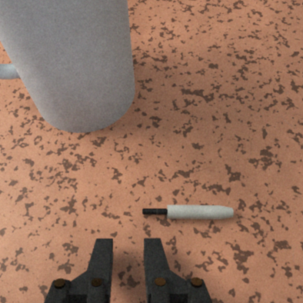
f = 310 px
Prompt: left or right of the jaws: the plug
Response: right

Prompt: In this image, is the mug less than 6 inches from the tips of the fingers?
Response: yep

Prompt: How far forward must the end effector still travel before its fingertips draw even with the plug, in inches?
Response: 0.5 inches

